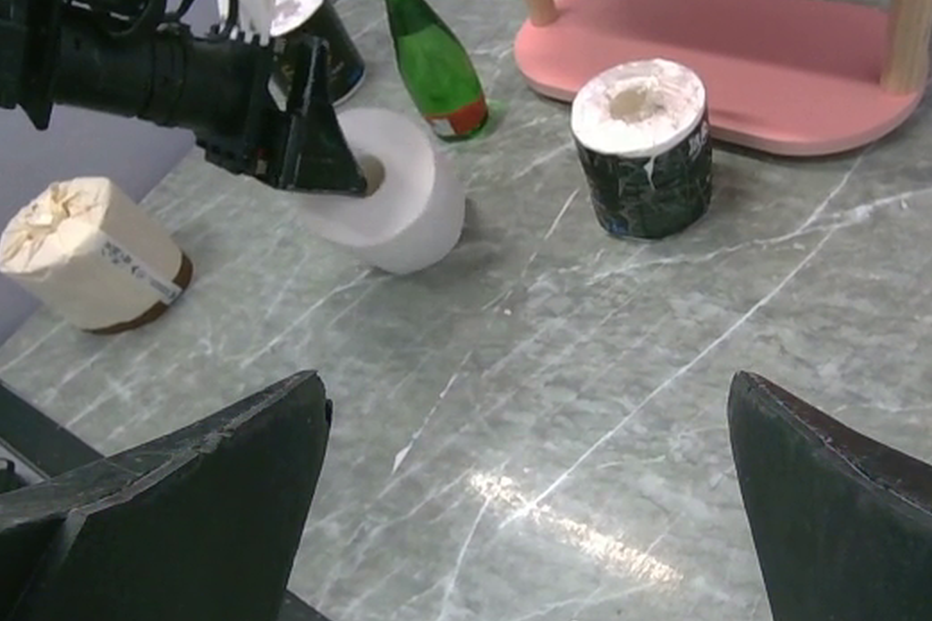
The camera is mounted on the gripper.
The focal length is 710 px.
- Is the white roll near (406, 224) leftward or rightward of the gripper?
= left
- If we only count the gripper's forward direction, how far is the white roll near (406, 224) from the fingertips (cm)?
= 31.7
